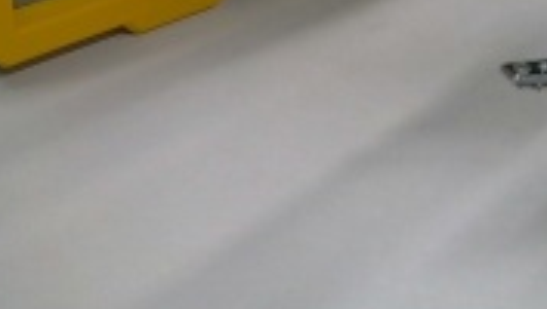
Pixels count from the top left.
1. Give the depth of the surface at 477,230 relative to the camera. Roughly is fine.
242 mm
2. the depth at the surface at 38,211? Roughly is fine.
216 mm
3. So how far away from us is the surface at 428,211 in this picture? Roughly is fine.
245 mm
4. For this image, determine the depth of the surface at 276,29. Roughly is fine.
323 mm
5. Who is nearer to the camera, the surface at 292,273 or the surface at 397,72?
the surface at 292,273
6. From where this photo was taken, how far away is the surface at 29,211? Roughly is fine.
215 mm
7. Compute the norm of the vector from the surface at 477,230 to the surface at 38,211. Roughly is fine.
148 mm
